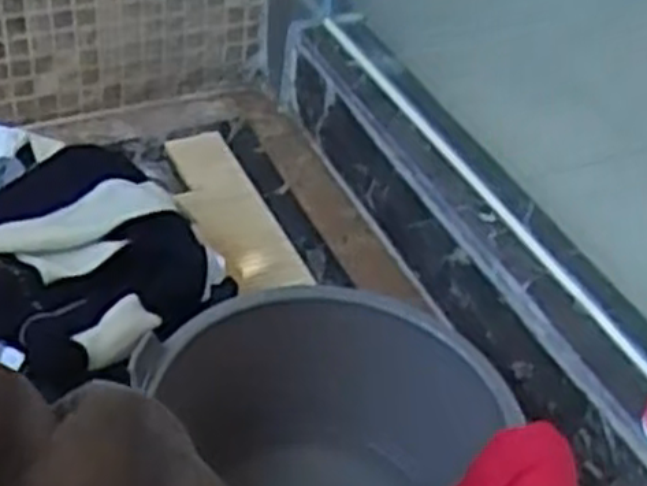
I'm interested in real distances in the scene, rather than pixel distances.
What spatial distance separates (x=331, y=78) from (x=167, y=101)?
0.949ft

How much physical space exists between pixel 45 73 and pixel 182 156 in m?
0.267

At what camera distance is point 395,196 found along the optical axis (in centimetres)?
116.1

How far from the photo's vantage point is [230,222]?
1.121 m

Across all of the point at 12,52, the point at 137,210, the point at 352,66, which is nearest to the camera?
the point at 137,210

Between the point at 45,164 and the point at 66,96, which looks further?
the point at 66,96

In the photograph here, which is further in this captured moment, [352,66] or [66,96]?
[66,96]

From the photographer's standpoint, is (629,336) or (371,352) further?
(629,336)

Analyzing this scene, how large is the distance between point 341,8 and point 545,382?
74.0 cm

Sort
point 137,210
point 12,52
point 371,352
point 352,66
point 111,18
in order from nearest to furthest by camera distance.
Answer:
point 371,352 → point 137,210 → point 352,66 → point 12,52 → point 111,18

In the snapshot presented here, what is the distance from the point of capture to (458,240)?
1.026 m

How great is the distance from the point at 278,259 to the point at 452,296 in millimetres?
196

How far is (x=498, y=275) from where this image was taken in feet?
3.166

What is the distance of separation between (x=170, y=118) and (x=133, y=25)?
18.4 centimetres

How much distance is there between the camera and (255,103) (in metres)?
1.472

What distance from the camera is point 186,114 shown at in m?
1.489

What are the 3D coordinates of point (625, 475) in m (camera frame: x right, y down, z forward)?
(0.246, 0.190, 0.844)

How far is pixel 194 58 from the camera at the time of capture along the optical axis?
5.047 ft

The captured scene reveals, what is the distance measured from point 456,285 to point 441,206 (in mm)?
83

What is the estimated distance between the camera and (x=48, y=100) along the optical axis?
1.405 m

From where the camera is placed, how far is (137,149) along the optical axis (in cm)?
133.6

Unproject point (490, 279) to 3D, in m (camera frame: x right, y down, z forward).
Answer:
(0.157, 0.035, 0.974)

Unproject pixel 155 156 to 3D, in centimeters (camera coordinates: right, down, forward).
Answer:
(-22.1, -11.4, 133.6)
